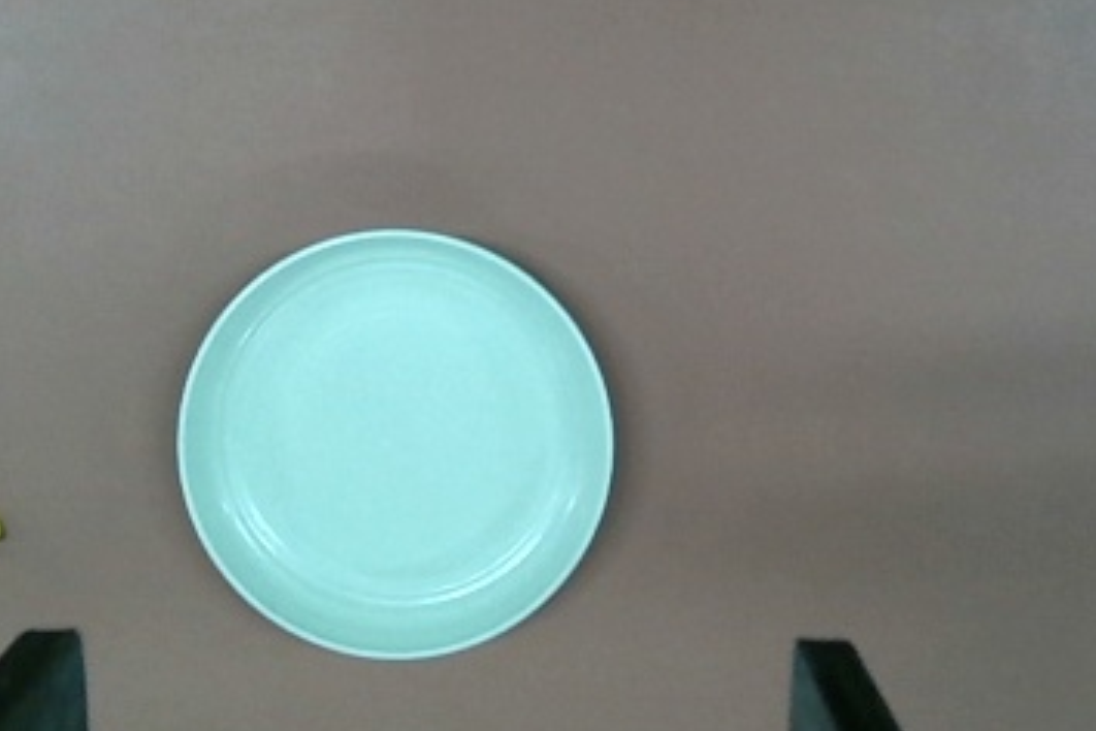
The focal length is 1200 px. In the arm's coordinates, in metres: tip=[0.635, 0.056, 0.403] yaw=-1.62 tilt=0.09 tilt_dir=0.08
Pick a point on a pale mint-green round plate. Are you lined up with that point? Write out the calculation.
Pale mint-green round plate: pixel (391, 432)
Going straight down, the gripper lands at: (507, 330)
Error right in the image ≈ -0.056 m
Error up in the image ≈ -0.048 m
Image right, in the arm's axes = (cos(yaw), sin(yaw)) = (cos(-1.62), sin(-1.62)) = (-0.049, -0.999)
Image up, in the arm's axes = (-sin(yaw), cos(yaw)) = (0.999, -0.049)
Move = error right * image right + error up * image up = -0.056 * (-0.049, -0.999) + (-0.048) * (0.999, -0.049) = (-0.045, 0.058) m
Goal = tip + move = (0.635, 0.056) + (-0.045, 0.058) = (0.590, 0.114) m
Distance to move = sqrt((-0.045)^2 + 0.058^2) = 0.073 m
Lined up (within 0.02 m)? 0.073 >= 0.02, so no
